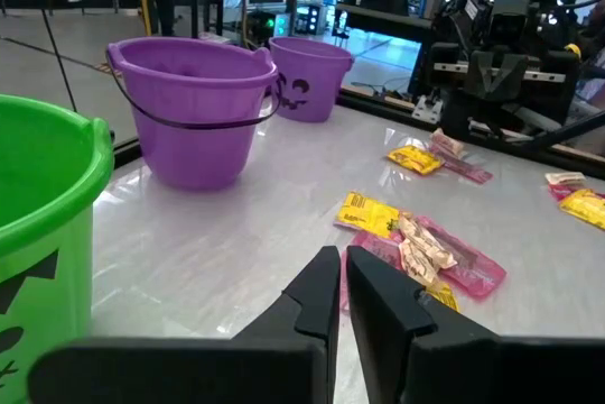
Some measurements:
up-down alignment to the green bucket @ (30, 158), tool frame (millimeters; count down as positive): -5
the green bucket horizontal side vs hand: left
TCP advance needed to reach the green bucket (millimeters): 129
